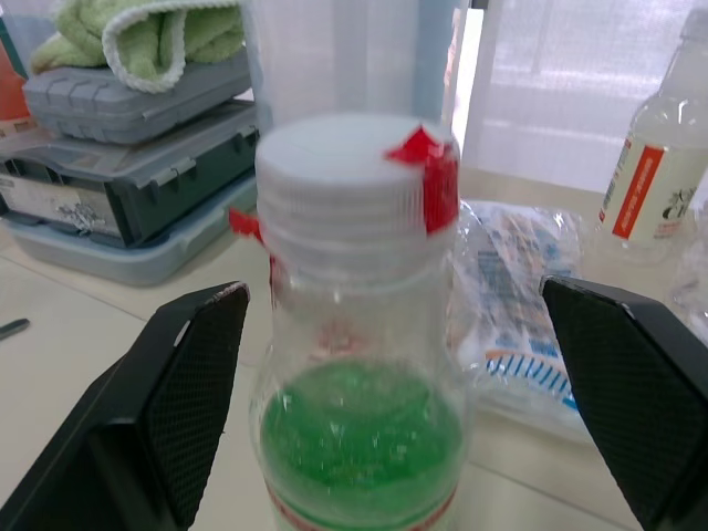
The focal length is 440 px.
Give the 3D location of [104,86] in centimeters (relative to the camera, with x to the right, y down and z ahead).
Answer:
(-20.4, -14.3, 34.9)

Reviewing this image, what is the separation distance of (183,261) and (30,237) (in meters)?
0.13

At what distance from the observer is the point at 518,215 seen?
36.7 cm

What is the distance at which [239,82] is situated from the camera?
455 millimetres

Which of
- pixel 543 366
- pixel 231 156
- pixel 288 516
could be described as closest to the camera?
pixel 288 516

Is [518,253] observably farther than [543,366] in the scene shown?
Yes

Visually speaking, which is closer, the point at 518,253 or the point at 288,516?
the point at 288,516

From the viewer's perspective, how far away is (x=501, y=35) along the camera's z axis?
1.874 ft

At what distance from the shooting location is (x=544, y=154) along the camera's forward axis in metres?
0.64

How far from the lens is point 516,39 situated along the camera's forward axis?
0.57 meters

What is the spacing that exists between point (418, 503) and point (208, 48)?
16.89 inches

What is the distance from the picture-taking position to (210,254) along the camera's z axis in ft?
1.33

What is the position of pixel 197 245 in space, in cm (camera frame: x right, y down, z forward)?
(-14.3, -1.6, 39.2)

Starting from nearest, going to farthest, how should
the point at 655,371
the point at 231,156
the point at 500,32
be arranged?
1. the point at 655,371
2. the point at 231,156
3. the point at 500,32

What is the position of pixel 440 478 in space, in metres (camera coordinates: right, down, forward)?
(0.020, 0.051, 0.102)

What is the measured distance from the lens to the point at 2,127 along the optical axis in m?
0.40

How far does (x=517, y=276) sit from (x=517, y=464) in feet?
0.41

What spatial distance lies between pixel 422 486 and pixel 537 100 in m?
0.62

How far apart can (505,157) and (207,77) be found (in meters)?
0.44

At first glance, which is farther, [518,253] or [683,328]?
[518,253]

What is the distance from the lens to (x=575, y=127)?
0.61 metres

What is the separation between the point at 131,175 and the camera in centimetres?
32.6

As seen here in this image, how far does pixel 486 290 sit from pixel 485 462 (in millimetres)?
106
